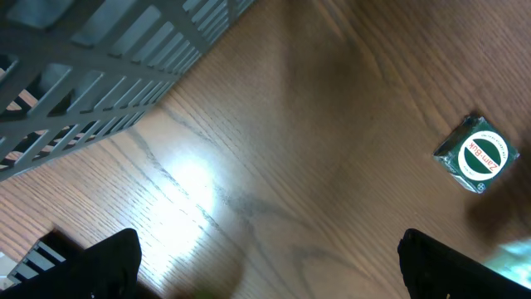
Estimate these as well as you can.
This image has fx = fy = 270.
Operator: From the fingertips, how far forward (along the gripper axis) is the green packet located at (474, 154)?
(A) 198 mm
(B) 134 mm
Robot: A
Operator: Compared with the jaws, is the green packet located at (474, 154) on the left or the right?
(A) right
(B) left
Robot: A
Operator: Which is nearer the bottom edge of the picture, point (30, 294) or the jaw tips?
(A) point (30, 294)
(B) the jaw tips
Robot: A
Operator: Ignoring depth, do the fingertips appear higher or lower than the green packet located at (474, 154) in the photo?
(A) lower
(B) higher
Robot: A
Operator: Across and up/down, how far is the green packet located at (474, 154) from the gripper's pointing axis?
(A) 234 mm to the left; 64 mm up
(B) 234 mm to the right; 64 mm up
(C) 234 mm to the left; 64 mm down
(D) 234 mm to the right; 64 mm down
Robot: D
